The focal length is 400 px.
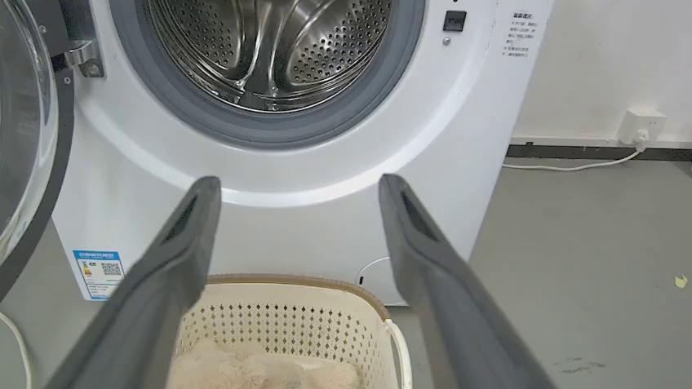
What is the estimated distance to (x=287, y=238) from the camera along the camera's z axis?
56.6 cm

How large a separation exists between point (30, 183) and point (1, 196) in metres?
0.03

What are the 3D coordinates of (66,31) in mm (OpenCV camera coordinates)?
(-281, -163, 359)

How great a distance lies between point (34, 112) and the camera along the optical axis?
0.891 ft

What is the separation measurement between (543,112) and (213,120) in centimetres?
92.7

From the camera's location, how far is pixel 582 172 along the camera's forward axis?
3.691 ft

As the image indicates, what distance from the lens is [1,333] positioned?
0.58 meters

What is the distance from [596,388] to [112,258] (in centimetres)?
74.2

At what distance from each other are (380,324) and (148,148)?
36.6cm

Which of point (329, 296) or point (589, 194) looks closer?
point (329, 296)

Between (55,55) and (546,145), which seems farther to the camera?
(546,145)

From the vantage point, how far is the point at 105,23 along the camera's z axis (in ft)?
1.29

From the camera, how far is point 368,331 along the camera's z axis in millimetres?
535

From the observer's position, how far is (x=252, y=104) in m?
0.50

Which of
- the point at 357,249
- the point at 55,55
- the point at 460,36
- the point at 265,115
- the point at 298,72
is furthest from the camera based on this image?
the point at 298,72

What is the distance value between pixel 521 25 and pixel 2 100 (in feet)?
1.58

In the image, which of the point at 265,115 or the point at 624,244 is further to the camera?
the point at 624,244

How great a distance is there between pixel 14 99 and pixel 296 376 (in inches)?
15.93

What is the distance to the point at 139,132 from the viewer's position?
18.47 inches

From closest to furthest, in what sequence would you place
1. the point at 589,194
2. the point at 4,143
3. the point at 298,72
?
the point at 4,143 → the point at 298,72 → the point at 589,194

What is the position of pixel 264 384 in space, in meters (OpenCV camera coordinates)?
(-0.091, 0.209, 0.445)

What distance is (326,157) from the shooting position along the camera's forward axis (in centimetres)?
51.5

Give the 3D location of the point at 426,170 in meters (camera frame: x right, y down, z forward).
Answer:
(0.100, -0.031, 0.517)
